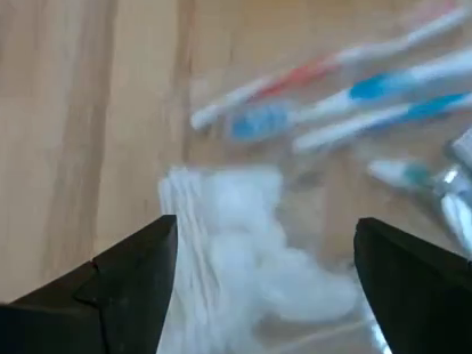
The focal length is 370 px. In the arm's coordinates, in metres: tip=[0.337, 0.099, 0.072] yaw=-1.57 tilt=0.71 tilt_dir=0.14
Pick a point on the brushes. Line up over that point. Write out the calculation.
Brushes: at (397, 78)
Spot straight below the gripper: (267, 253)
Error right in the image ≈ 0.069 m
Error up in the image ≈ 0.087 m
Image right, in the arm's axes = (cos(yaw), sin(yaw)) = (cos(-1.57), sin(-1.57)) = (0.001, -1.000)
Image up, in the arm's axes = (-sin(yaw), cos(yaw)) = (1.000, 0.001)
Move = error right · image right + error up · image up = 0.069 · (0.001, -1.000) + 0.087 · (1.000, 0.001) = (0.087, -0.069) m
Goal = tip + move = (0.337, 0.099) + (0.087, -0.069) = (0.424, 0.030) m
Length of the move = √(0.087² + (-0.069)²) = 0.111 m
Already lined up (within 0.02 m)? 0.111 ≥ 0.02, so no
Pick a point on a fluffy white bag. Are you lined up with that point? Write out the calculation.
Fluffy white bag: at (249, 246)
Spot straight below the gripper: (267, 253)
Error right in the image ≈ -0.008 m
Error up in the image ≈ 0.004 m
Image right, in the arm's axes = (cos(yaw), sin(yaw)) = (cos(-1.57), sin(-1.57)) = (0.001, -1.000)
Image up, in the arm's axes = (-sin(yaw), cos(yaw)) = (1.000, 0.001)
Move = error right · image right + error up · image up = -0.008 · (0.001, -1.000) + 0.004 · (1.000, 0.001) = (0.004, 0.008) m
Goal = tip + move = (0.337, 0.099) + (0.004, 0.008) = (0.341, 0.107) m
Length of the move = √(0.004² + 0.008²) = 0.009 m
Lined up (within 0.02 m)? 0.009 < 0.02, so yes
